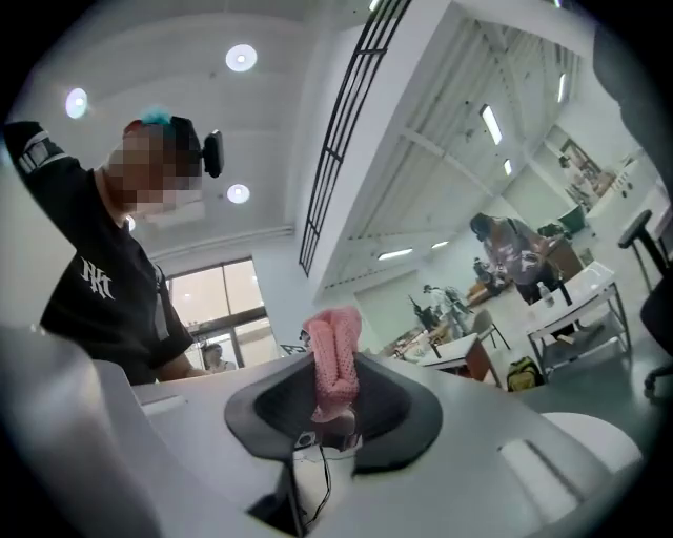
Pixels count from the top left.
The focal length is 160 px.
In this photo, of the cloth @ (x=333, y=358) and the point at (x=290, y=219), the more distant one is the point at (x=290, y=219).
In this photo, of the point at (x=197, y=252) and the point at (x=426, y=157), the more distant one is the point at (x=197, y=252).
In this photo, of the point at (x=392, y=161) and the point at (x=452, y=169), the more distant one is the point at (x=452, y=169).
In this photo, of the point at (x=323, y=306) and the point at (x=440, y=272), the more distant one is the point at (x=440, y=272).
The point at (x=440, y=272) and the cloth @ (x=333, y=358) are 22.1 feet apart.
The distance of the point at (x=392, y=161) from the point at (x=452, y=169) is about 5.2 feet.
